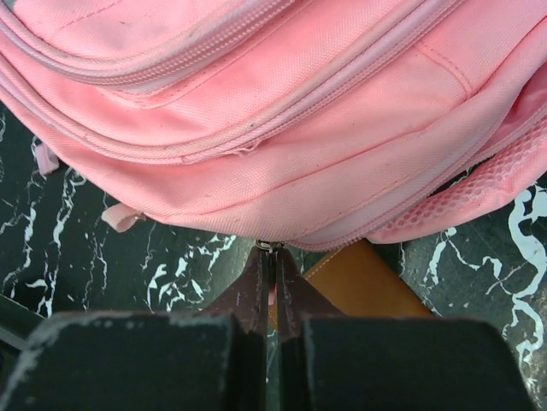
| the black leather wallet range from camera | Black leather wallet not visible. |
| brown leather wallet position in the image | 359,287 |
